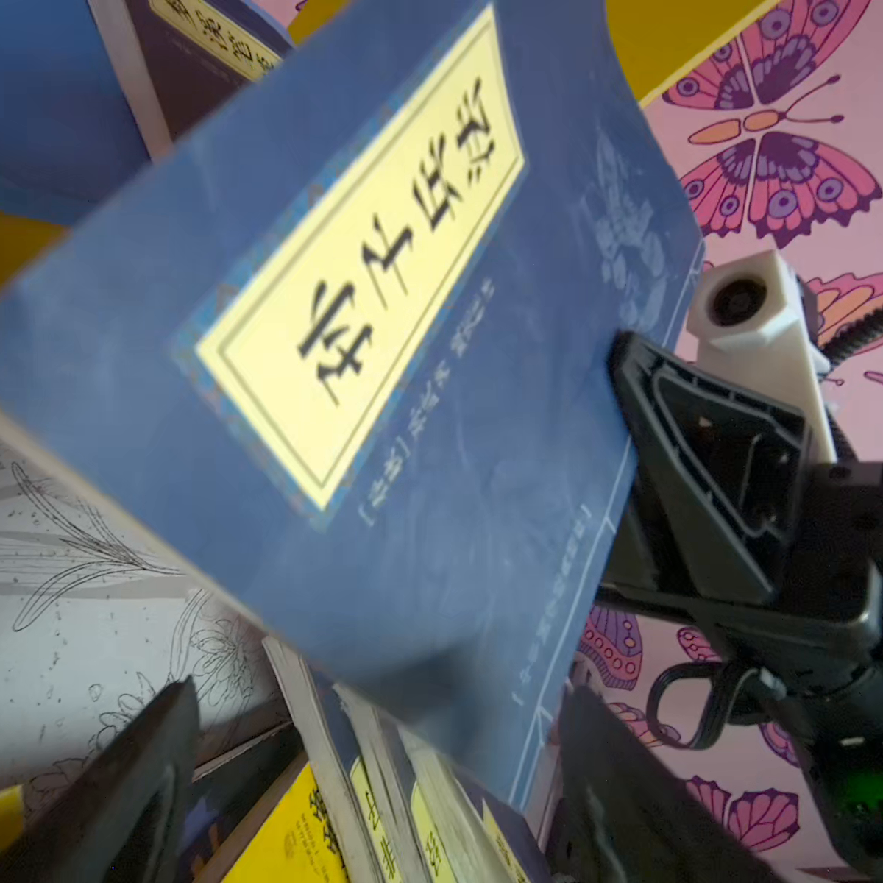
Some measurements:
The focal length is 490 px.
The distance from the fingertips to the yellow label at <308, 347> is 67 millimetres.
